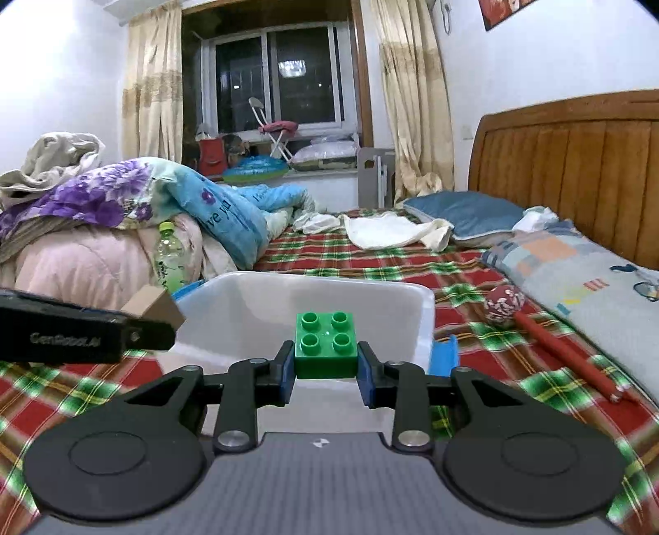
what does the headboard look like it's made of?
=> wood
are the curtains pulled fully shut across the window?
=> no, they're open and hang at either side of the window.
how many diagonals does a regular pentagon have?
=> five
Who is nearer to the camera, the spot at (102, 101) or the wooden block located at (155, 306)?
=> wooden block located at (155, 306)
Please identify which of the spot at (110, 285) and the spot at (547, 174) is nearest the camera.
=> spot at (110, 285)
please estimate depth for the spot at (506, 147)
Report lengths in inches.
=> 45.7
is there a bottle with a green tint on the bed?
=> yes, there is
